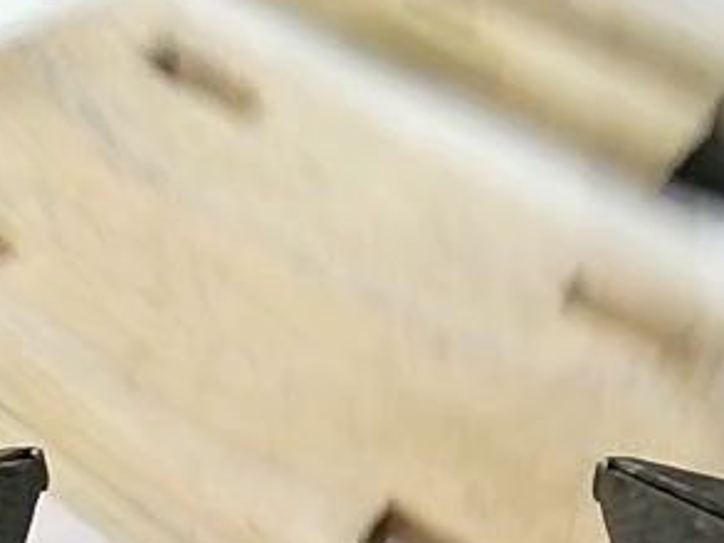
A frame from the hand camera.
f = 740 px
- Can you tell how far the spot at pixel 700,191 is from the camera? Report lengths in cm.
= 26.9
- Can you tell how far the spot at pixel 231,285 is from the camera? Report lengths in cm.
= 17.2
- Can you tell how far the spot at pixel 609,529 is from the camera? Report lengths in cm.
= 9.2
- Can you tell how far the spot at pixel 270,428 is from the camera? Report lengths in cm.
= 14.3
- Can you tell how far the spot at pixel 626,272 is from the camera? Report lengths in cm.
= 20.3
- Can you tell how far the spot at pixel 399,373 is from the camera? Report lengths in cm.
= 16.2
